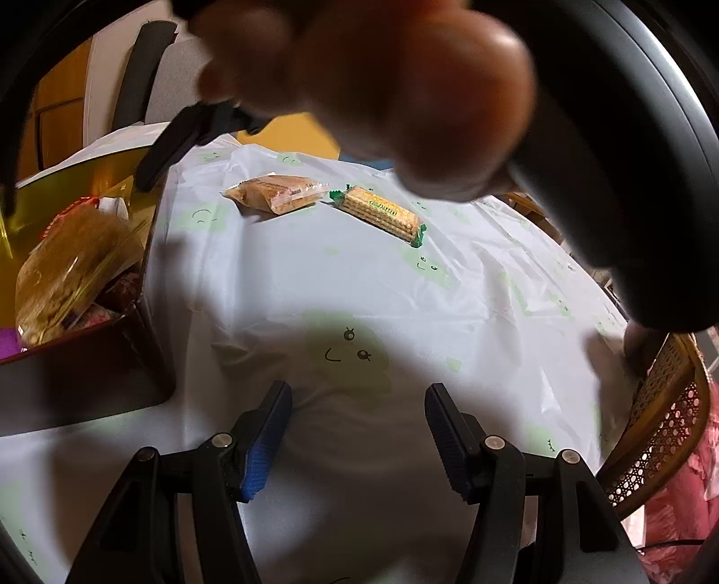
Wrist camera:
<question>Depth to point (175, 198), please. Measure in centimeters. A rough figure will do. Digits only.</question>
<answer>21</answer>
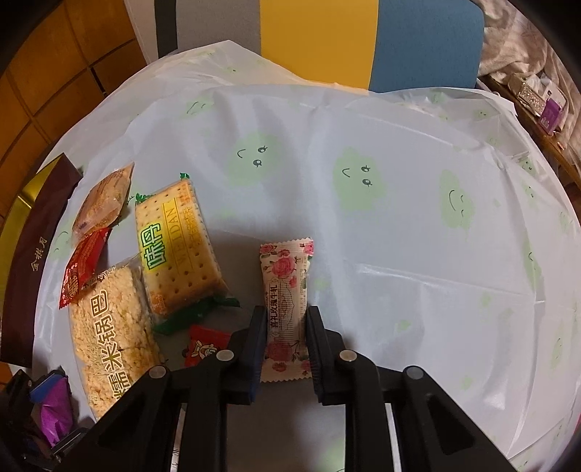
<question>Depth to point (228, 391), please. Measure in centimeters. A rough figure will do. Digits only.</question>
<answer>6</answer>
